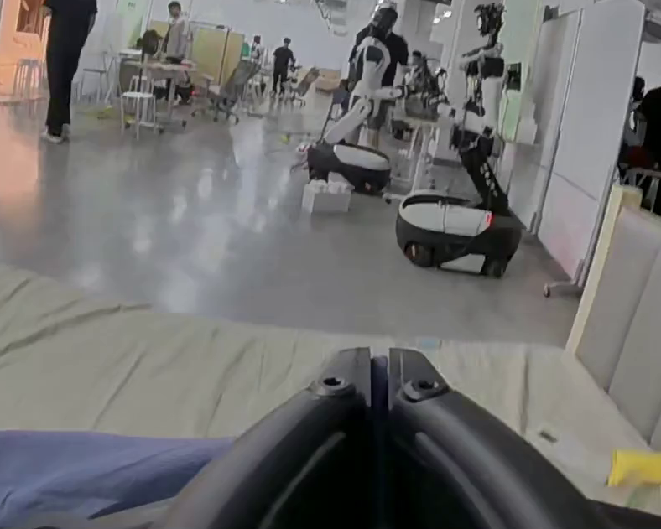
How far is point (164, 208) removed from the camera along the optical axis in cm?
301.7

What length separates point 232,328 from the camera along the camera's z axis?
946 millimetres

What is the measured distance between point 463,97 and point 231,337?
209.1cm

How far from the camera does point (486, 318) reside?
7.295 feet

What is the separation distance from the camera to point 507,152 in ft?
12.393

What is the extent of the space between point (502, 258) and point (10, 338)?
7.916 feet

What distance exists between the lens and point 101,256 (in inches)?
86.69

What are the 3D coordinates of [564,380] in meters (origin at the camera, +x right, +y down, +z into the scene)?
(0.456, 0.252, 0.876)

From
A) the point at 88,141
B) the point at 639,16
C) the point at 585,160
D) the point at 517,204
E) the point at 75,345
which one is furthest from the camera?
the point at 88,141

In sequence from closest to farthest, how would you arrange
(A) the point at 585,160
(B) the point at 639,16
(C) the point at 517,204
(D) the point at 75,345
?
(D) the point at 75,345
(B) the point at 639,16
(A) the point at 585,160
(C) the point at 517,204

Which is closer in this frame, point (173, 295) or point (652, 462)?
point (652, 462)

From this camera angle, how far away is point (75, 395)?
2.170ft

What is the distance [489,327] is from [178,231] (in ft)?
5.780

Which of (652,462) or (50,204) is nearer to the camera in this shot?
(652,462)

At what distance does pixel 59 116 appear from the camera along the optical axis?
3.910 metres

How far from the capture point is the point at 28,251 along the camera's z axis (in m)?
2.060

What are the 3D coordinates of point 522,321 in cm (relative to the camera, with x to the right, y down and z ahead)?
(92.0, 30.8, 221.2)

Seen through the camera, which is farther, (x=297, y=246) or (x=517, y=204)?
(x=517, y=204)

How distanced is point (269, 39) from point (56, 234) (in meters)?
5.270

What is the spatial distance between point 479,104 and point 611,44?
93.0 centimetres

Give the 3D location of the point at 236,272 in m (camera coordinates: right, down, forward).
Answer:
(-0.466, 0.047, 2.354)

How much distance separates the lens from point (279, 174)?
167.68 inches

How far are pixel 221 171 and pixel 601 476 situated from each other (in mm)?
3827
